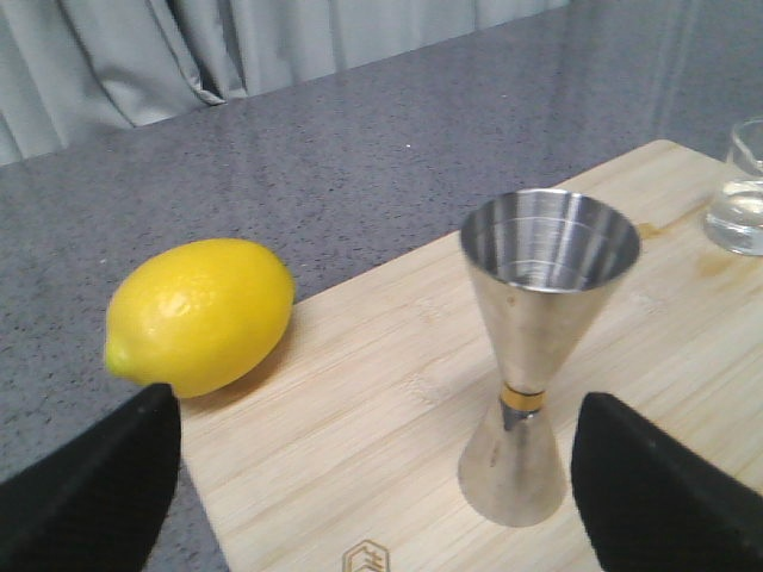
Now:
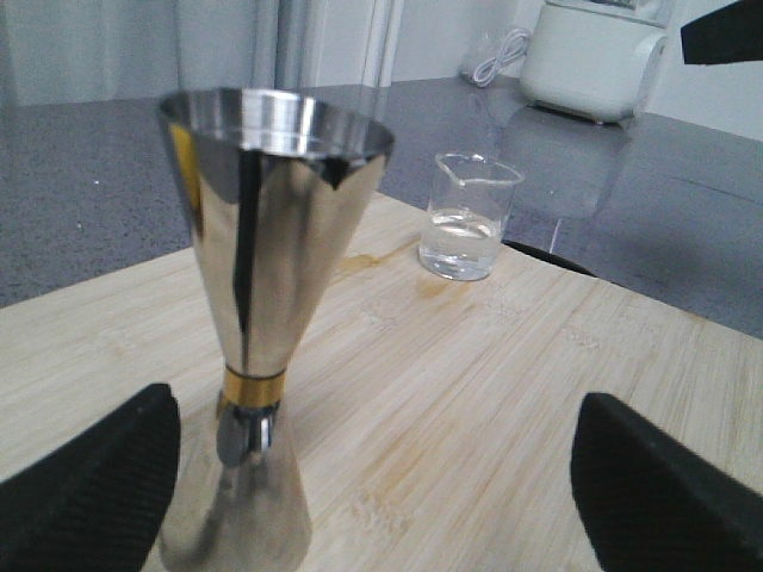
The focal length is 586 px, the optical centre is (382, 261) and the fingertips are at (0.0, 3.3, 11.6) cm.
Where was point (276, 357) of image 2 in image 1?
[537, 384]
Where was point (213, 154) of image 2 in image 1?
[492, 287]
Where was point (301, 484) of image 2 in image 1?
[558, 455]
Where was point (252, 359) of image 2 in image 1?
[520, 384]
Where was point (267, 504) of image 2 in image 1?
[530, 472]
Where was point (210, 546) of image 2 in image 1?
[492, 488]
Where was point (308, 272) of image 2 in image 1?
[559, 344]
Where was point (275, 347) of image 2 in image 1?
[537, 380]
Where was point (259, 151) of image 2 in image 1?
[522, 291]
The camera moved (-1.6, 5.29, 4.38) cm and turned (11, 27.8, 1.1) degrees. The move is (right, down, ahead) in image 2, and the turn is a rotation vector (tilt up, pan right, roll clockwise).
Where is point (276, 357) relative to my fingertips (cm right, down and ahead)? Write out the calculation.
Match in image 1: (537, 384)
Lens distortion: small
Corrected for the turn = (537, 384) rotated by (-11, -27.8, -1.1) degrees = (250, 508)
Parallax in y = 508 - 357 = 151 px
Pixels from centre = 508 - 261 = 247 px
Depth = (focal length · move down - pixels from centre · move ahead) / parallax = (586 · 5.29 - 247 · 4.38) / 151 = (3099.94 - 1081.86) / 151 = 2018.08 / 151 = 13.4 cm
Right of the camera = (x - centre x) · depth / focal length = (276 - 382) · 13.4 / 586 = -2.4 cm
Down from the camera = (y - centre y) · depth / focal length = (357 - 261) · 13.4 / 586 = 2.2 cm
Offset = (right, down, depth) - fingertips = (-2.4, 2.2, 13.4) - (0.0, 3.3, 11.6) = (-2.4, -1.1, 1.8) cm
Is that point where the fingertips would close? no
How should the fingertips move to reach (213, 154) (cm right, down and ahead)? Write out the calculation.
Match in image 1: (492, 287)
Lens distortion: small
Corrected for the turn = (492, 287) rotated by (-11, -27.8, -1.1) degrees = (201, 408)
Parallax in y = 408 - 154 = 254 px
Pixels from centre = 408 - 261 = 147 px
Depth = (focal length · move down - pixels from centre · move ahead) / parallax = (586 · 5.29 - 147 · 4.38) / 254 = (3099.94 - 643.86) / 254 = 2456.08 / 254 = 9.7 cm
Right of the camera = (x - centre x) · depth / focal length = (213 - 382) · 9.7 / 586 = -2.8 cm
Down from the camera = (y - centre y) · depth / focal length = (154 - 261) · 9.7 / 586 = -1.8 cm
Offset = (right, down, depth) - fingertips = (-2.8, -1.8, 9.7) - (0.0, 3.3, 11.6) = (-2.8, -5.1, -1.9) cm
Is that point where the fingertips would close? no
